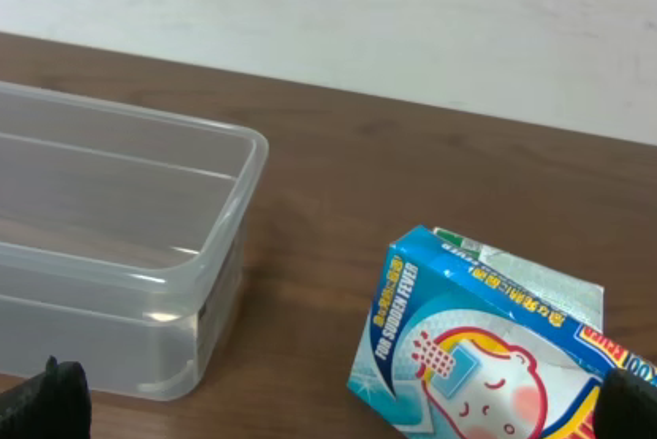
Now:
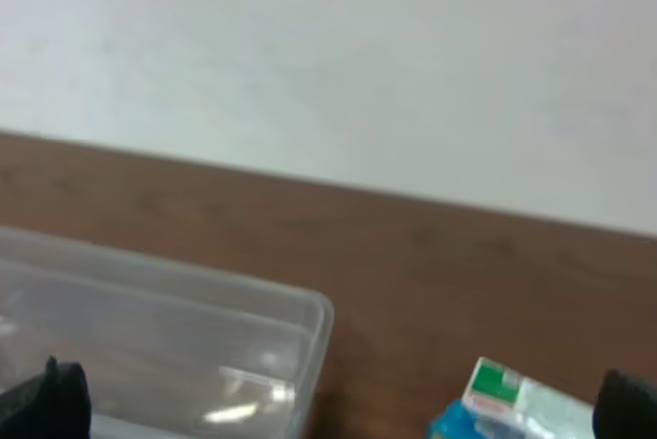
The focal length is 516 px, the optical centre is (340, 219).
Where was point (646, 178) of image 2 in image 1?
[600, 69]
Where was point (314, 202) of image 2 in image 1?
[247, 91]
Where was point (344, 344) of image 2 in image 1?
[280, 221]
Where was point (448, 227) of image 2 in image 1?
[395, 120]
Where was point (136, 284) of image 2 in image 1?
[19, 122]
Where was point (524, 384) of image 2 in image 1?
[484, 249]
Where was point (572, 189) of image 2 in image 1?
[525, 80]
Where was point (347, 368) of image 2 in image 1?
[284, 243]
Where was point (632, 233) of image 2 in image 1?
[582, 134]
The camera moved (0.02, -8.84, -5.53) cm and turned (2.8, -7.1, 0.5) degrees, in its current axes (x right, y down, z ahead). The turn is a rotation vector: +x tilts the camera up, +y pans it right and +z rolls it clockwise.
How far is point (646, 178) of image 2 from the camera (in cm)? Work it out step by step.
In image 1: (600, 69)
Lens distortion: small
With the camera's turn undone = (600, 69) rotated by (-2.8, 7.1, -0.5) degrees = (680, 83)
Parallax in y = 83 − 178 = -95 px
Pixels from centre = 83 − 219 = -136 px
Depth = (focal length × move down − pixels from centre × move ahead) ÷ parallax = (516 × (-8.84) − (-136) × (-5.53)) ÷ (-95) = (-4561.44 − 752.08) ÷ (-95) = -5313.52 ÷ (-95) = 55.9 cm
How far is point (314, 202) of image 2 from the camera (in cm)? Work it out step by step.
In image 1: (247, 91)
Lens distortion: small
With the camera's turn undone = (247, 91) rotated by (-2.8, 7.1, -0.5) degrees = (312, 120)
Parallax in y = 120 − 202 = -82 px
Pixels from centre = 120 − 219 = -99 px
Depth = (focal length × move down − pixels from centre × move ahead) ÷ parallax = (516 × (-8.84) − (-99) × (-5.53)) ÷ (-82) = (-4561.44 − 547.47) ÷ (-82) = -5108.91 ÷ (-82) = 62.3 cm
